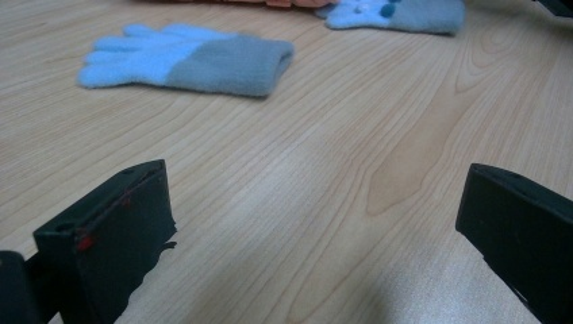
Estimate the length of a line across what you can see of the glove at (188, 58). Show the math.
True size ≈ 13.2 cm
Edges: (90, 53), (287, 64)
Size in pixels = sqrt((287 - 90)^2 + (64 - 53)^2) = 197 px
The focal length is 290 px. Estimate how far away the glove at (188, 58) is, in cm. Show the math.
Depth = focal length * true size / size in pixels = 290 * 13.2 / 197 = 19.4 cm
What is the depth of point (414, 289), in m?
0.112
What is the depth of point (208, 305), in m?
0.104
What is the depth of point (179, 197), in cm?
13.2
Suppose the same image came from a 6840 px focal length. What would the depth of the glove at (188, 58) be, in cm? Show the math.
Depth = focal length * true size / size in pixels = 6840 * 13.2 / 197 = 458.3 cm
